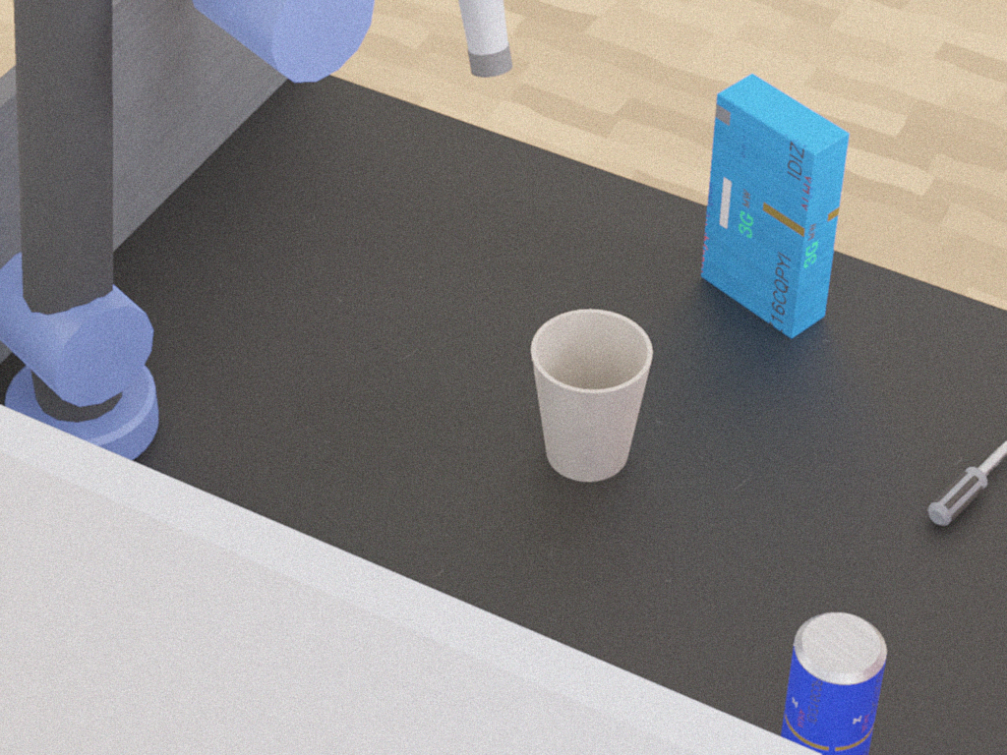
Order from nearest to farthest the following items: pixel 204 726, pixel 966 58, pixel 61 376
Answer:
pixel 204 726
pixel 61 376
pixel 966 58

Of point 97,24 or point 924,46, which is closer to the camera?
point 97,24

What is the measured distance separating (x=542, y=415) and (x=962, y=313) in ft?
1.161

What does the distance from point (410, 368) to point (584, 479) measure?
0.166 meters

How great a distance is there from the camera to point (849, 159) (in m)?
3.217

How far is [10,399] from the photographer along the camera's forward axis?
167.0 cm

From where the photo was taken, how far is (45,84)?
1.476 meters

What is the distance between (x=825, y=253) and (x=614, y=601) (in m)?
0.320

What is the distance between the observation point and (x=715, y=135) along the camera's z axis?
1.722 metres

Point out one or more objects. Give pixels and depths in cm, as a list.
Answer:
- cup [590,417]: 161.0 cm
- box [773,203]: 171.0 cm

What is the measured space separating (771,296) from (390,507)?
13.01 inches

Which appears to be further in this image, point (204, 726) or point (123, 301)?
point (123, 301)

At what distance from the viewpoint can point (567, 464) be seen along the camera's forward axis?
1.657 metres

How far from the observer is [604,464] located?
5.427 feet

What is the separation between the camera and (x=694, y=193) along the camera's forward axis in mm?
3165

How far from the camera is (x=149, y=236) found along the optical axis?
6.060ft

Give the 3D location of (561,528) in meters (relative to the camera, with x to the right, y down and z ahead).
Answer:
(0.039, 0.102, 1.636)

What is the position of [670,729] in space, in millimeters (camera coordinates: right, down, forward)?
(57, 120, 824)
